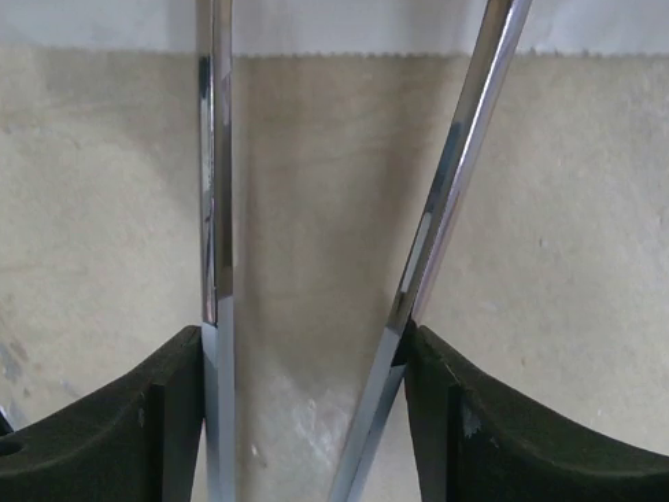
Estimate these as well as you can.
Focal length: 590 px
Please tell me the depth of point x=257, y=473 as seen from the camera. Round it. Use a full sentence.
Relative to the camera, point x=257, y=473 sits at a depth of 16 centimetres.
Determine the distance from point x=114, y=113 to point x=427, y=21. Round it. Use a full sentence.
distance from point x=114, y=113 to point x=427, y=21 is roughly 8 centimetres
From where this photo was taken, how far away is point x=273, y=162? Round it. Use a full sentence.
In camera coordinates, point x=273, y=162 has a depth of 14 centimetres.
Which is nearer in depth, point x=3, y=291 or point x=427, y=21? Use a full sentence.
Looking at point x=3, y=291 and point x=427, y=21, what sits nearer the lens is point x=427, y=21.
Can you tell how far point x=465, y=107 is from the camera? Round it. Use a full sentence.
In camera coordinates, point x=465, y=107 has a depth of 14 centimetres.
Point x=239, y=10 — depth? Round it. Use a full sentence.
Seen from the camera, point x=239, y=10 lies at a depth of 14 centimetres.
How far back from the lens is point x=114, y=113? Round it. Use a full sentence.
In this image, the depth of point x=114, y=113 is roughly 14 centimetres.
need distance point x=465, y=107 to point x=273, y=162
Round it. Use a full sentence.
The real-world distance between point x=465, y=107 and point x=273, y=162 is approximately 5 centimetres.
